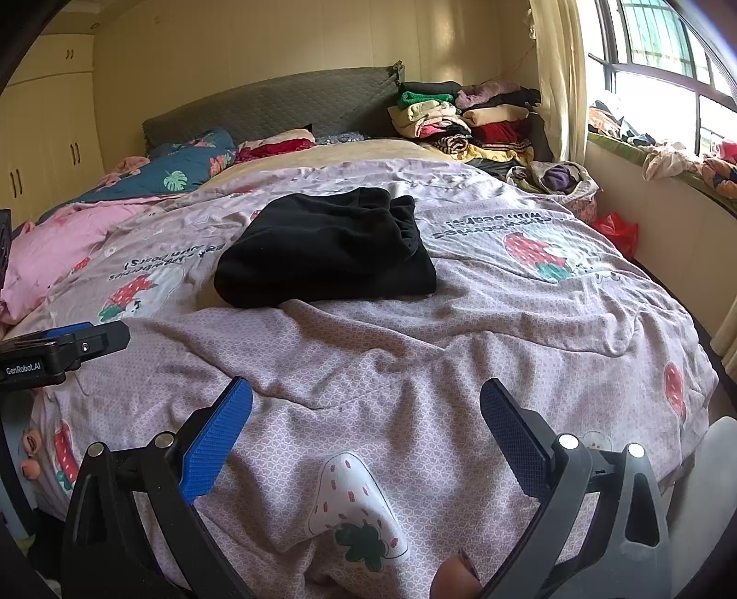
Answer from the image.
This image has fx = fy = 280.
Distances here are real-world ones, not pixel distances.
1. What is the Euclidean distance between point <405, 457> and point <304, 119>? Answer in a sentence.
The vector from point <405, 457> to point <304, 119> has a length of 2166 mm.
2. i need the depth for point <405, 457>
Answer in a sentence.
The camera is separated from point <405, 457> by 137 mm.
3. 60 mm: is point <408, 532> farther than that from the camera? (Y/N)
Y.
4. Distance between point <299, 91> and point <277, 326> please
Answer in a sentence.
The segment joining point <299, 91> and point <277, 326> has a length of 2139 mm.
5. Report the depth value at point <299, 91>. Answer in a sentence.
As far as I can tell, point <299, 91> is 1609 mm from the camera.
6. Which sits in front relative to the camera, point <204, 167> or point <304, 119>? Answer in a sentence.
Of point <204, 167> and point <304, 119>, the lower depth value goes to point <204, 167>.
